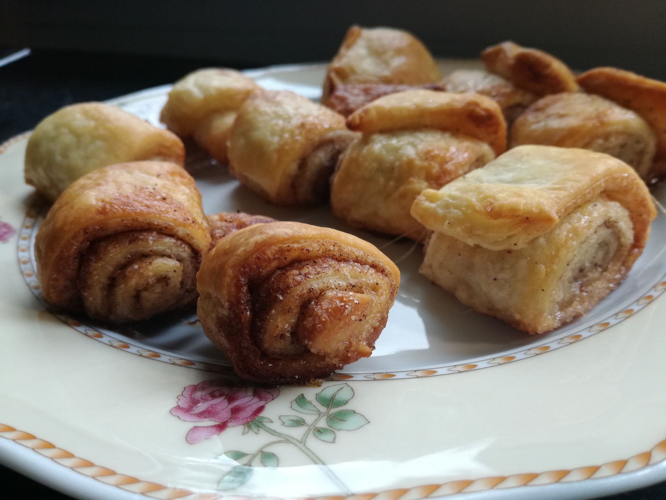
The surface at 71,140 or the cinnamon pastry roll at 535,234: which one is farther away from the camera?
Answer:
surface at 71,140
Estimate how far the cinnamon pastry roll at 535,234 lies from the surface at 92,406 in the physical scene. Report lengths in meters. Number only.
Answer:
0.096
how far apart the surface at 71,140 and the pastry with dark cinnamon swirl at 295,300
Report lengths in meters. Number only.
Answer:
0.095
what is distance of the surface at 356,264 to the camera
Report lengths in meters. Number only.
Answer:
0.174
